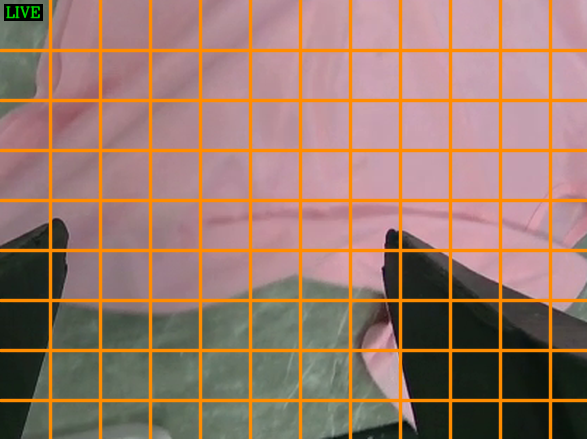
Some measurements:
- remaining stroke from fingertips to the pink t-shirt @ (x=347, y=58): 22.3 cm
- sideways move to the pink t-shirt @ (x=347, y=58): 7.3 cm right
